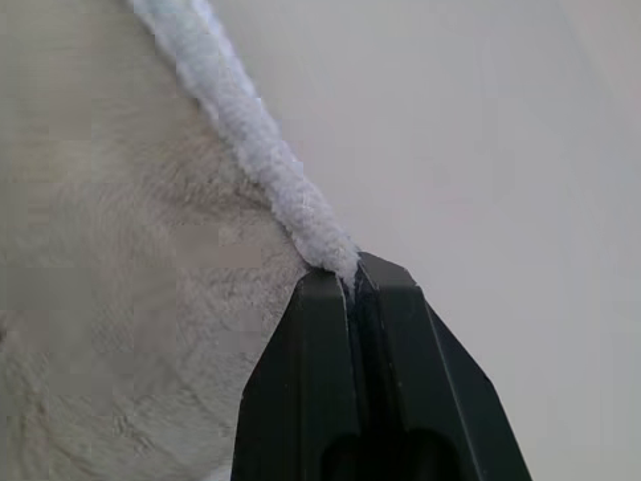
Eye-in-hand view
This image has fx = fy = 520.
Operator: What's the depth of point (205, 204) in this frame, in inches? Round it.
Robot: about 4 in
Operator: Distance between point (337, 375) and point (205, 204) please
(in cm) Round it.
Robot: about 5 cm
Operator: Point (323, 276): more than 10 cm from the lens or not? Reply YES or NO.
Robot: NO
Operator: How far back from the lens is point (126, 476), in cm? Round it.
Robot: about 10 cm
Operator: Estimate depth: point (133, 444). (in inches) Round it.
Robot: about 4 in
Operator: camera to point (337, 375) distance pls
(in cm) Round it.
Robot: about 6 cm
